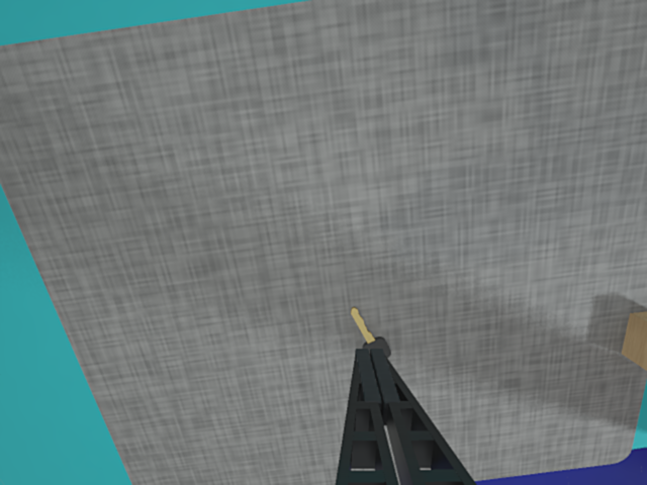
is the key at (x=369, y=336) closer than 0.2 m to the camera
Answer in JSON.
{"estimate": false}
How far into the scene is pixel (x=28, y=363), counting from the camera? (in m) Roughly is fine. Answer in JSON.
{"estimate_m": 0.25}
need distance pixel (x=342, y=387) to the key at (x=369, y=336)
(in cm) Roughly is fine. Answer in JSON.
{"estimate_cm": 6}
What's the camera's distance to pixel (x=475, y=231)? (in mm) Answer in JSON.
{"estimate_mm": 224}
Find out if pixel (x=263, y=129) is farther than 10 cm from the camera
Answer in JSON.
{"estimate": true}
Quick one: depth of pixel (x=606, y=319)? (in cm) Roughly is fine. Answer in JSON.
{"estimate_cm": 25}
